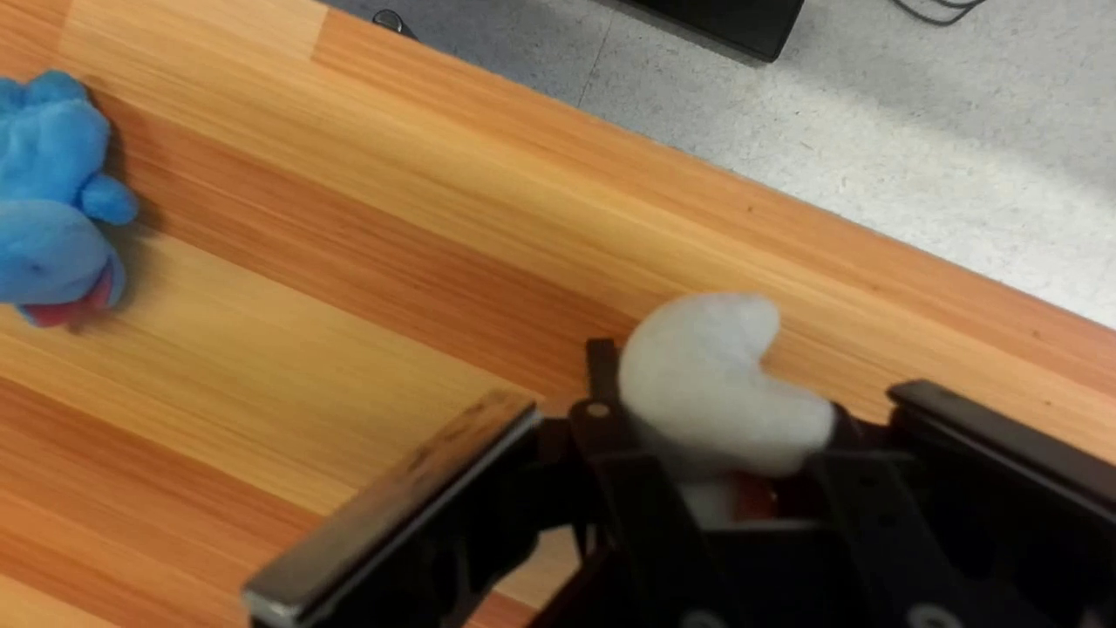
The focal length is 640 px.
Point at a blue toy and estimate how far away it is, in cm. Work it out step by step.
Location: (59, 260)
Endpoints: (68, 76), (68, 322)
Span in the image = 322 - 76 = 246 px
Real span ≈ 7.1 cm
Distance = focal length × real span / span in the image = 640 × 7.1 / 246 = 18.5 cm
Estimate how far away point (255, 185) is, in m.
0.197
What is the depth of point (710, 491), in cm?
12.9
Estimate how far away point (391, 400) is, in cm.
20.4
